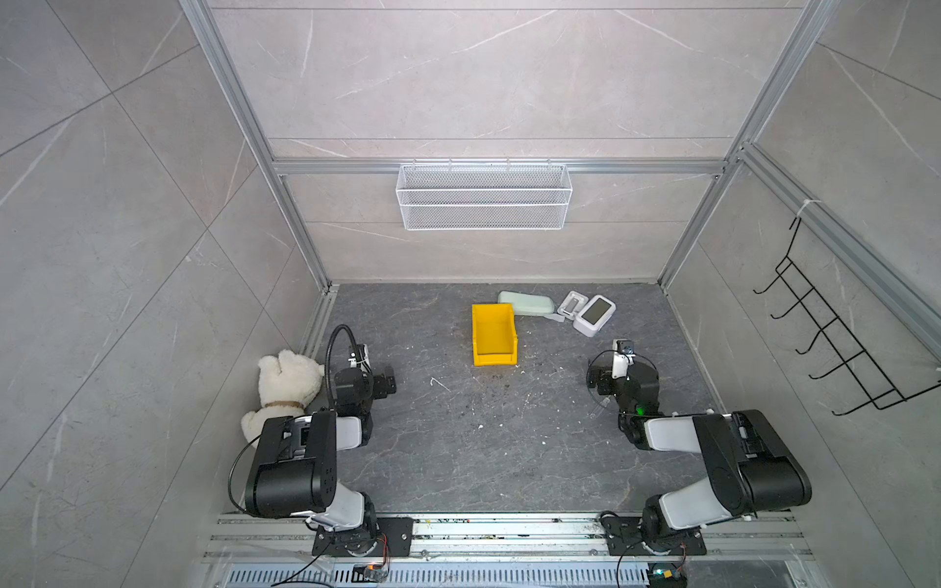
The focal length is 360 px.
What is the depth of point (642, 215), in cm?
107.0
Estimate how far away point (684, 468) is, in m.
0.849
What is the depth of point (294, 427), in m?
0.520
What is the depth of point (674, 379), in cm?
100.3
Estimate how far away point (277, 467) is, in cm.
46.4
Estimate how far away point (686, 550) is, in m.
0.733
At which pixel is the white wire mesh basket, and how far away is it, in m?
(450, 195), 0.923 m
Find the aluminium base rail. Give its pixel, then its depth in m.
(732, 537), 0.765 m
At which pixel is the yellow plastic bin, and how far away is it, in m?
(494, 337), 1.061 m
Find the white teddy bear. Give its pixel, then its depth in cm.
(288, 381), 88.3 cm
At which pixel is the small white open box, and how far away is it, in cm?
(570, 307), 114.4 cm
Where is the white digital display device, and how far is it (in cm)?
(598, 312), 109.4 cm
